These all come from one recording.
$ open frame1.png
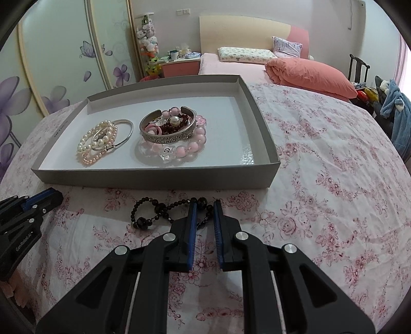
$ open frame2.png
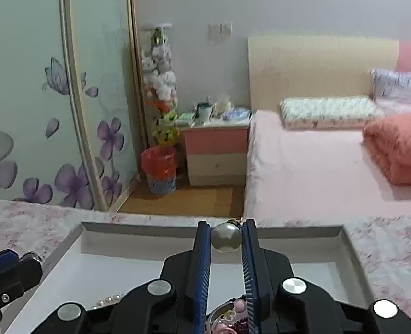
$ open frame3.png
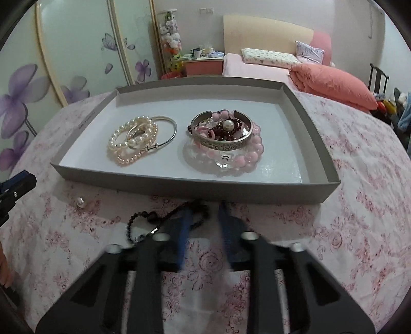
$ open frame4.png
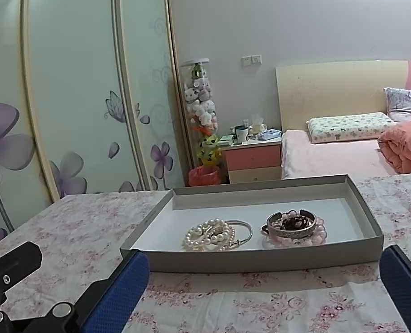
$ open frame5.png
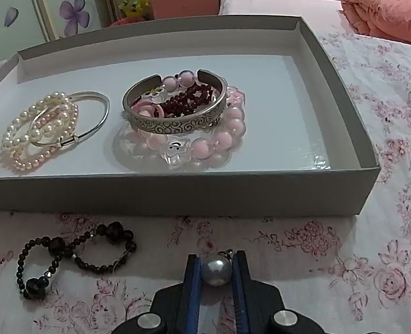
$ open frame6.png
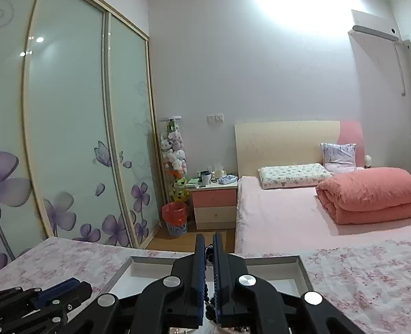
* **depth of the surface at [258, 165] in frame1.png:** 11 cm.
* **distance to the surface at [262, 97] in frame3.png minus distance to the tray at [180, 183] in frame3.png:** 12 cm.
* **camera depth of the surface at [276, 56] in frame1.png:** 141 cm.
